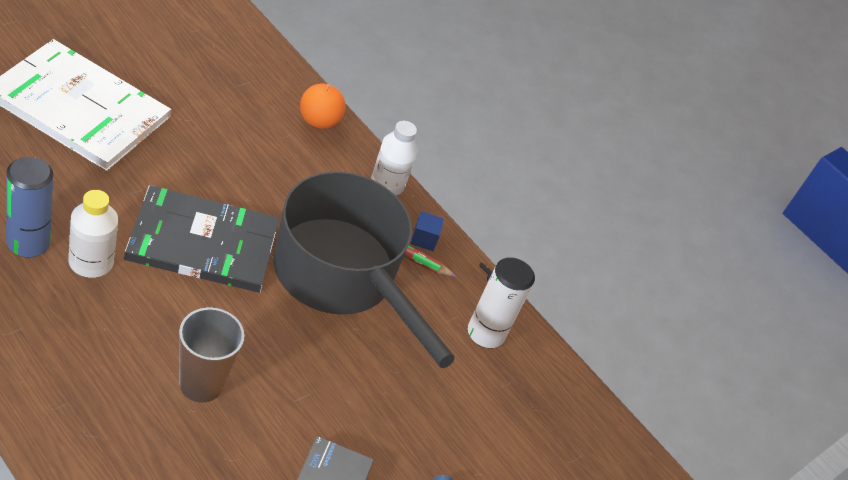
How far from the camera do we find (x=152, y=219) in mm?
1596

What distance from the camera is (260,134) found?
1.772m

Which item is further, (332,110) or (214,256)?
(332,110)

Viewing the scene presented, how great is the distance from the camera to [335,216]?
5.540ft

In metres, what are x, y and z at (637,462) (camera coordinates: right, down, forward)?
(0.273, 0.285, 1.559)

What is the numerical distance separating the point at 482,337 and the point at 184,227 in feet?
1.369

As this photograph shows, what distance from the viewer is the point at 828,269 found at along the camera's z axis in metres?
3.219

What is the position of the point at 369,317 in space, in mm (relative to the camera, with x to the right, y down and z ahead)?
(-72, 102, 1602)

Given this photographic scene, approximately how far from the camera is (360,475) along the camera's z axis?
141.2cm

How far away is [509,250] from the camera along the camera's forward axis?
9.739ft

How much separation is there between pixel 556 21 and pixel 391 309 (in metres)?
2.191

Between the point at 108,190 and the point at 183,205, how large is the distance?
0.340 ft

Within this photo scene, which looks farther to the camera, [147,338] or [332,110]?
[332,110]

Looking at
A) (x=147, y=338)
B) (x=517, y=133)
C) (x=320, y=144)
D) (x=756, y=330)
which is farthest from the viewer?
(x=517, y=133)

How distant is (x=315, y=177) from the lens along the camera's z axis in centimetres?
161.3

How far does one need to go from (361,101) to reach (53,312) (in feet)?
5.849

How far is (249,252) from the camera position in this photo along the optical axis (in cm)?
160.1
